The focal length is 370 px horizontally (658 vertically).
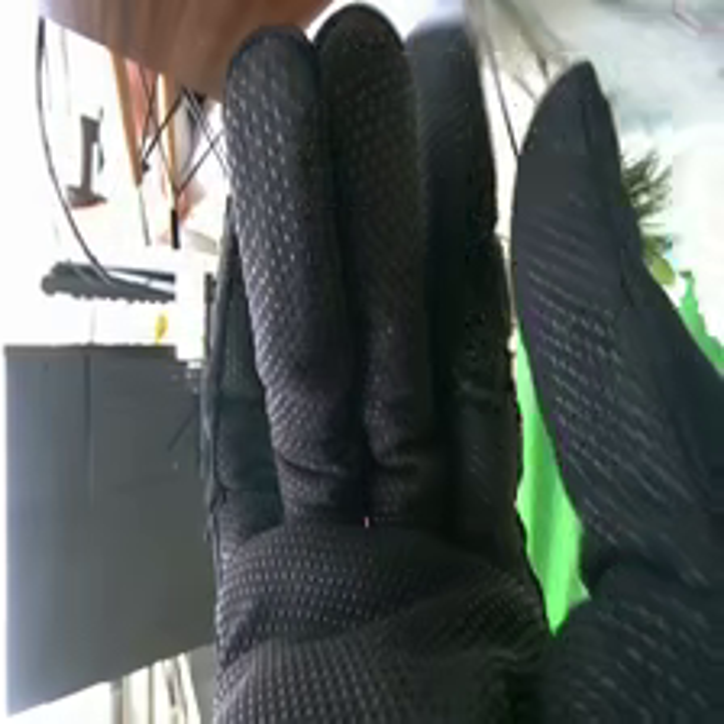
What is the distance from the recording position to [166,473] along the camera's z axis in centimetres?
71.2

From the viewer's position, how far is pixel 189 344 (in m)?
0.64
